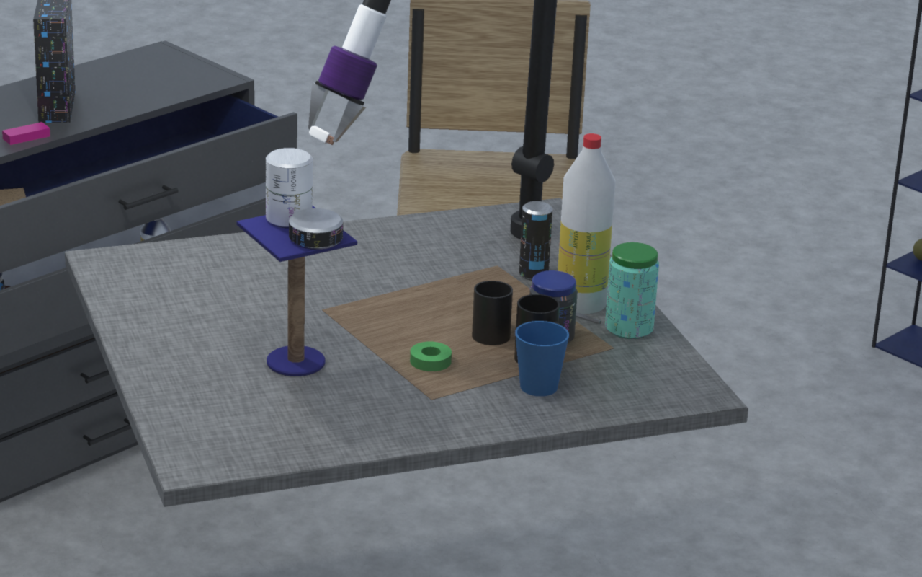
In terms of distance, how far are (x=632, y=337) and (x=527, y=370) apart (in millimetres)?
275

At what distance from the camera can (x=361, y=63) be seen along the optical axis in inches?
139.24

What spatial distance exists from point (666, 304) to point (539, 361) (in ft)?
7.227

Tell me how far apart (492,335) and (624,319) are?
225 mm

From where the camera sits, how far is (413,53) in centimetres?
524.1

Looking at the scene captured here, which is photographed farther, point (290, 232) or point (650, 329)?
point (650, 329)

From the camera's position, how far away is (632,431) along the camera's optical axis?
138.46 inches

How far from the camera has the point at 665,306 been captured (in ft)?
18.678

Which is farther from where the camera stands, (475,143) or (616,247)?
(475,143)

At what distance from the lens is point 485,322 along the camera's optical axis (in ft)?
12.160

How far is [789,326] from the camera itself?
5.623 metres

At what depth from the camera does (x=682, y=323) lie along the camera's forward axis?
5.614 meters

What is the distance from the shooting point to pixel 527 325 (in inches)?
141.37

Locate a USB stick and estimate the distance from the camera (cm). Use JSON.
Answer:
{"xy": [321, 135], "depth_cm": 358.5}

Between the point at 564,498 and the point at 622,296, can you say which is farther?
the point at 564,498

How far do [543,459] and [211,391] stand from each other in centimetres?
157.3

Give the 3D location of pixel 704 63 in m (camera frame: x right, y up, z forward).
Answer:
(0.791, 0.730, 7.258)

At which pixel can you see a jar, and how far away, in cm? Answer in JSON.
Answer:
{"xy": [632, 291], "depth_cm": 371.8}

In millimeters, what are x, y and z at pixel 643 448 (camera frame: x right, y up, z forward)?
(414, -363, 5056)
